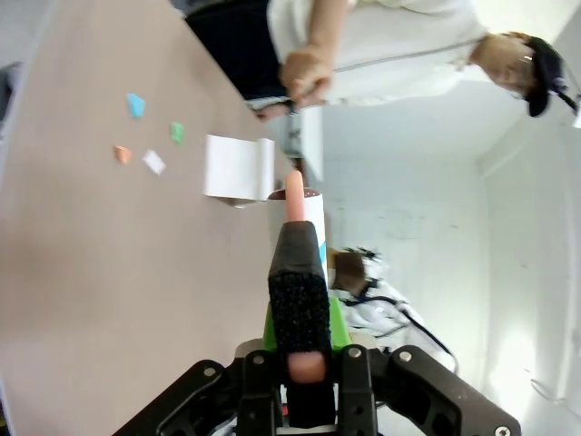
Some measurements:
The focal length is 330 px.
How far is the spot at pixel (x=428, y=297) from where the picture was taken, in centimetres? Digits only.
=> 399.1
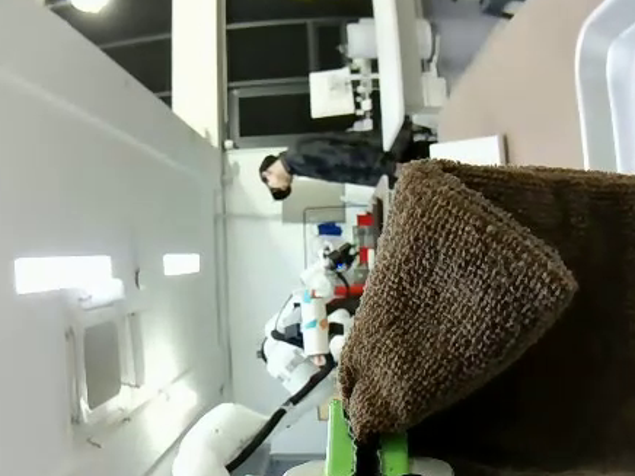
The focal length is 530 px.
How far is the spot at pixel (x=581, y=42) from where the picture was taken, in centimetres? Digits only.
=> 38.7
